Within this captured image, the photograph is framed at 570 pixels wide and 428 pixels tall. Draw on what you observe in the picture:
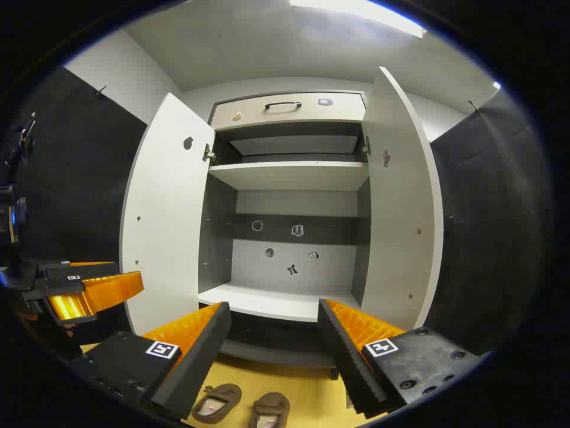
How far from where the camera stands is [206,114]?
65.67 inches

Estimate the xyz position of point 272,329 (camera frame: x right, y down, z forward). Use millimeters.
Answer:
(-39, 510, 608)

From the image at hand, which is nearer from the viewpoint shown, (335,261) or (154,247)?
(154,247)

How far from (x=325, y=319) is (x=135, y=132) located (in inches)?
62.18

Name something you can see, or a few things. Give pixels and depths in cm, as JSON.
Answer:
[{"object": "dark handle", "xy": [283, 104], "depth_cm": 54.5}]

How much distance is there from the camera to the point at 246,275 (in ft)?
2.399

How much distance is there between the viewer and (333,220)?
2.361 feet

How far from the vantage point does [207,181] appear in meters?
0.571

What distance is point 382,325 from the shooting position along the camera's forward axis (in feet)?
0.275

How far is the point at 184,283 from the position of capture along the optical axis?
414 millimetres

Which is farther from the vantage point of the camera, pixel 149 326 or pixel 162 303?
pixel 162 303

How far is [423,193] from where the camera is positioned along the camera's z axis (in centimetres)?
20.2

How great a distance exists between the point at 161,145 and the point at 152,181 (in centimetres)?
10.4

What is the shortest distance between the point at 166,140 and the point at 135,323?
477 mm

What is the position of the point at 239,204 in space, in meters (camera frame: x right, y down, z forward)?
(-0.196, -0.046, 0.801)

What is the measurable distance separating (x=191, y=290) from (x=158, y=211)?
0.868ft

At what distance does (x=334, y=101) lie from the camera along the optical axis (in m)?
0.521

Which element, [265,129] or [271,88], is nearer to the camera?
[265,129]
